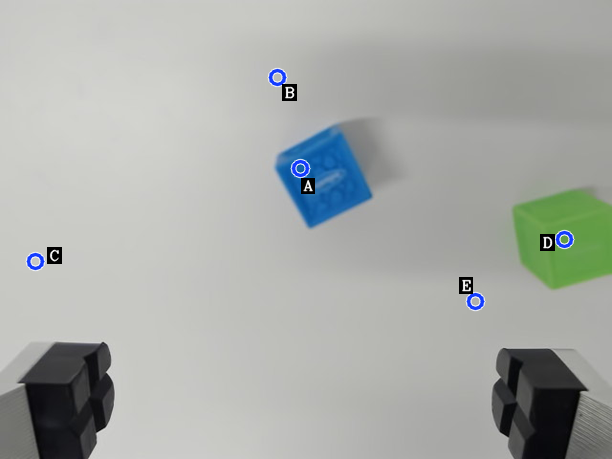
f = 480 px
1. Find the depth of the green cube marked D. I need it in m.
0.369m, roughly.
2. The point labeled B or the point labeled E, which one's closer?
The point labeled B, by the look of it.
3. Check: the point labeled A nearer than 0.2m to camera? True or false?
false
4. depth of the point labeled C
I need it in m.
That's 0.417m.
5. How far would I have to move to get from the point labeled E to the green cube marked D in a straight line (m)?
Roughly 0.100m.
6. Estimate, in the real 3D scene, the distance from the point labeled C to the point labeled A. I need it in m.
roughly 0.249m
